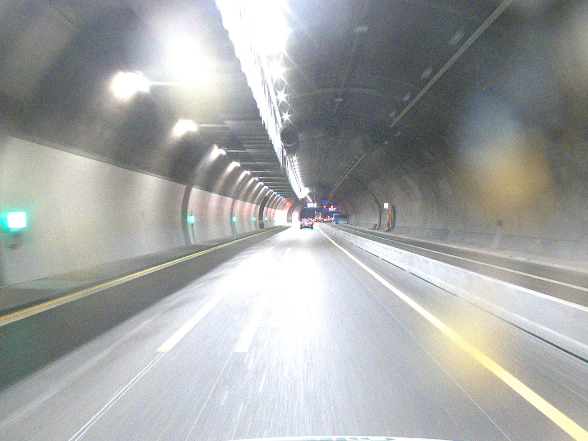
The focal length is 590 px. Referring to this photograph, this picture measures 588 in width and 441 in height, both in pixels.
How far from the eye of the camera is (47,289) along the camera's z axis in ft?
39.7

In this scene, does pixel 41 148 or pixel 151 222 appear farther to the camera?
pixel 151 222

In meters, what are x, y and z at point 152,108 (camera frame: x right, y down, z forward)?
(-4.54, -3.43, 19.25)

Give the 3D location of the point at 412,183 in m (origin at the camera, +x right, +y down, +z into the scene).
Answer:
(10.56, -3.08, 52.34)

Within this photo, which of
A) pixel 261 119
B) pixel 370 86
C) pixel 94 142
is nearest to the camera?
pixel 94 142

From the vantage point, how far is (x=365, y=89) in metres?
32.1

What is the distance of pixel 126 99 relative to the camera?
16.9 meters

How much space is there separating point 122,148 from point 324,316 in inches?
471

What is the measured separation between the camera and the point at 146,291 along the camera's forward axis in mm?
12413

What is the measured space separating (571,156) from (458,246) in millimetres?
12930

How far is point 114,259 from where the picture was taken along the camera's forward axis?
19.5 metres

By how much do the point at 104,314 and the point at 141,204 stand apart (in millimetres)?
14000

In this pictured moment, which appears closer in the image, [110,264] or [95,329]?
[95,329]

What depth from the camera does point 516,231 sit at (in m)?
28.9

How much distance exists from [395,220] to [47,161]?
57.0m

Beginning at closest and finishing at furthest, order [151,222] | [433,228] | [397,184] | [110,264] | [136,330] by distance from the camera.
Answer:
[136,330]
[110,264]
[151,222]
[433,228]
[397,184]

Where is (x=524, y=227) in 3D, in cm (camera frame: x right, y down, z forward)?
(1100, 31, 2790)

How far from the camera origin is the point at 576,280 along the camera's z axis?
15468 millimetres

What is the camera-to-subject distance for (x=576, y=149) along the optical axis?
69.5ft

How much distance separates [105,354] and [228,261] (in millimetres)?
14085

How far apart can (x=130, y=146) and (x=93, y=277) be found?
20.9 ft

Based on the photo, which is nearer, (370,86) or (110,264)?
(110,264)

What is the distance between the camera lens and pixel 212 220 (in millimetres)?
40800
